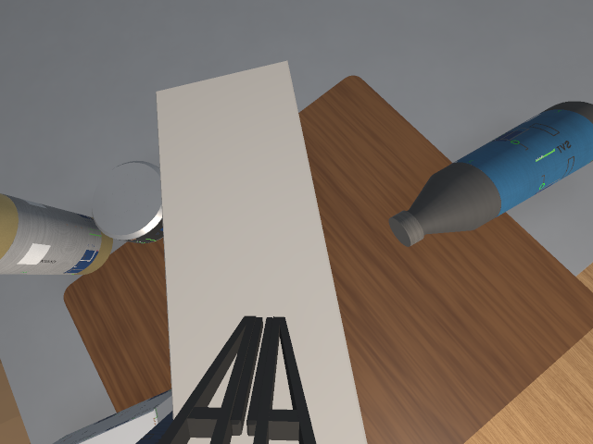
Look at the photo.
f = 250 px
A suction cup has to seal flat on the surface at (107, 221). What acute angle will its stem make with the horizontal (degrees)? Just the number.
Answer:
90
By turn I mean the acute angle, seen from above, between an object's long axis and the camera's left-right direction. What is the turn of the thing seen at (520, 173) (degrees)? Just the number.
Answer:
29
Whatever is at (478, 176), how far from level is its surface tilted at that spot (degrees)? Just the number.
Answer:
14
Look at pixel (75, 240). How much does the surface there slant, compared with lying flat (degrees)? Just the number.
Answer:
90
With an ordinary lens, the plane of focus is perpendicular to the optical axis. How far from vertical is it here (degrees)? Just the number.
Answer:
76
